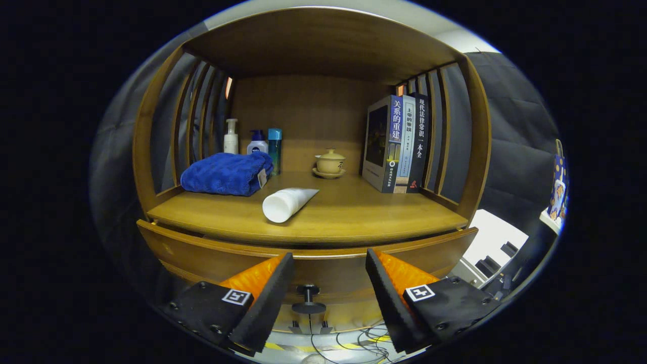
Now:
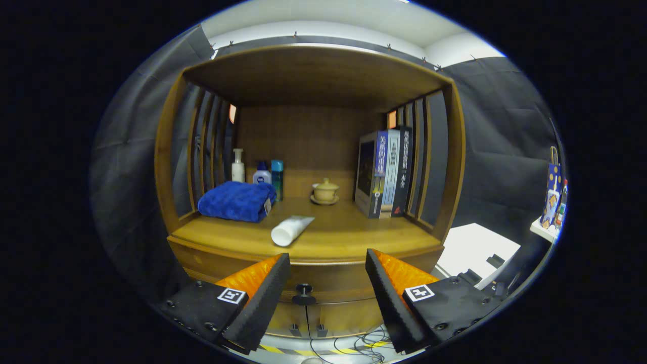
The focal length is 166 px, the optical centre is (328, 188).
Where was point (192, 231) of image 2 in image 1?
[170, 208]
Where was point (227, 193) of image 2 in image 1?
[215, 164]
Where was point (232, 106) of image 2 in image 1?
[228, 78]
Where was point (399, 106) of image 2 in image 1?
[409, 78]
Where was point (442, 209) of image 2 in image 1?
[469, 182]
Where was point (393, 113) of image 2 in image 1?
[403, 86]
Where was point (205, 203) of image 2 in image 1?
[189, 176]
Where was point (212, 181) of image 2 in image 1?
[200, 155]
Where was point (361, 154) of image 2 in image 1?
[370, 124]
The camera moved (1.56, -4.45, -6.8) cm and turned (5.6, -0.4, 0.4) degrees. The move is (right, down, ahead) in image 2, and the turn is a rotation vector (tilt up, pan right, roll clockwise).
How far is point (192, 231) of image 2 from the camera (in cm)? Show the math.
In image 1: (170, 208)
Lens distortion: too large to triangulate
Depth by eye ≈ 26.0 cm
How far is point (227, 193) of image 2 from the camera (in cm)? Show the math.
In image 1: (215, 164)
Lens distortion: too large to triangulate
Depth by eye ≈ 37.9 cm
